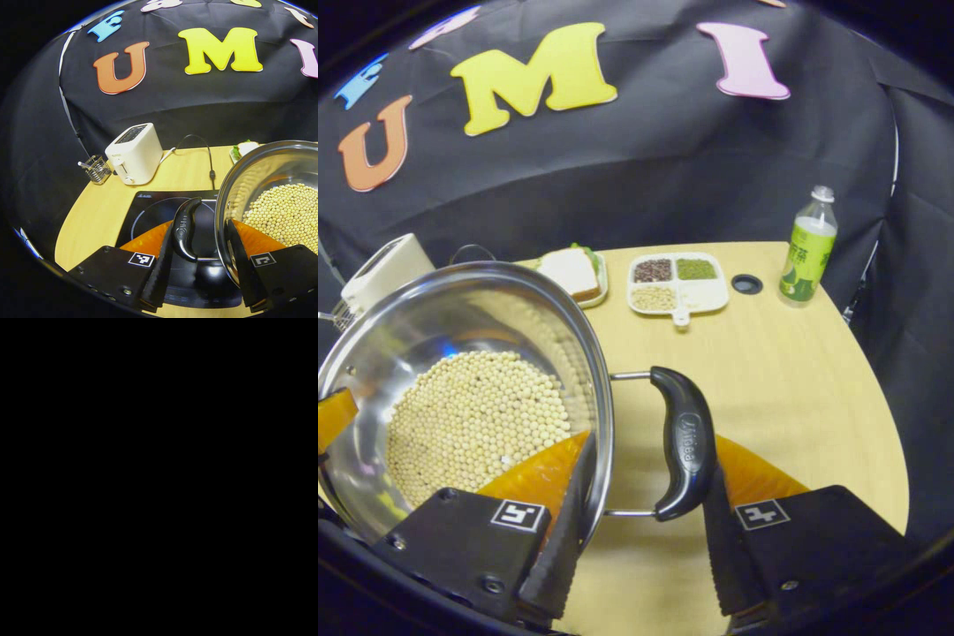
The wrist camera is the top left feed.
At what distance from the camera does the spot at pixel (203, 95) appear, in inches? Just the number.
20.8

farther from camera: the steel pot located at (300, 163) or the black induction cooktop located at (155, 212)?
black induction cooktop

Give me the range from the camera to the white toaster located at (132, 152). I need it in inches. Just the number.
16.0

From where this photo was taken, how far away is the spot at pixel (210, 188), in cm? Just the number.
37.3

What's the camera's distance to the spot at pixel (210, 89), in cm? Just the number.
50.4

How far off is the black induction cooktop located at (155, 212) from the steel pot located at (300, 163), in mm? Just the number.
312

